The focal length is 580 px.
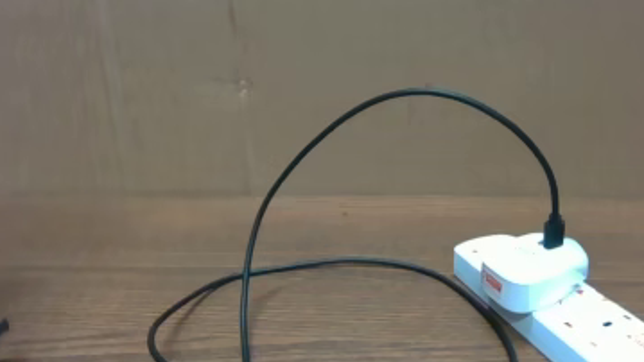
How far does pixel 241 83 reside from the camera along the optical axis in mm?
614

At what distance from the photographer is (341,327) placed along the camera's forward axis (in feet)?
1.366

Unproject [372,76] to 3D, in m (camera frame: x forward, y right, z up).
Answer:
(0.591, 0.051, 0.105)

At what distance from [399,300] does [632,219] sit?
0.872 feet

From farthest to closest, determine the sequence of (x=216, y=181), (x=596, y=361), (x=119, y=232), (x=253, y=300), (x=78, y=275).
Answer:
(x=216, y=181) > (x=119, y=232) > (x=78, y=275) > (x=253, y=300) > (x=596, y=361)

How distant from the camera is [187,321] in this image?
0.436 metres

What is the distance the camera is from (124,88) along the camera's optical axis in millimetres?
636

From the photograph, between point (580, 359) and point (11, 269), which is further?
point (11, 269)

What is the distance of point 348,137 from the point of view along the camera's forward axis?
0.618 m

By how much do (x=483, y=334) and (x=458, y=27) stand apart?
30.3 cm

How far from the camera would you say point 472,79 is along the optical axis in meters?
0.578

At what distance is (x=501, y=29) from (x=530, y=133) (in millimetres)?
109

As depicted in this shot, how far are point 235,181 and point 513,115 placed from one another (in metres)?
0.306

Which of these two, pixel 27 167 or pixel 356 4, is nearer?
pixel 356 4

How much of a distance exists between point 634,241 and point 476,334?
21.1 cm

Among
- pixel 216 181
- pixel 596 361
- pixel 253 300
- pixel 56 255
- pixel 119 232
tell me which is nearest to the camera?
pixel 596 361

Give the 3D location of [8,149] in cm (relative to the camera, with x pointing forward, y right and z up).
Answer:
(68.4, -35.9, 3.5)

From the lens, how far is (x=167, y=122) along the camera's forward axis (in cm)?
64.2

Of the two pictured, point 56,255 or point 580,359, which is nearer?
point 580,359

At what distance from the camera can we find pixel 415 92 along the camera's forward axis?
1.625 feet

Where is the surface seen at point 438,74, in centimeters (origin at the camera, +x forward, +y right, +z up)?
(58.1, 11.6, 10.5)

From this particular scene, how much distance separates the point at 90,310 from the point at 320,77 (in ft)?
1.012

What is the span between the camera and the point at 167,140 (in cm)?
65.1
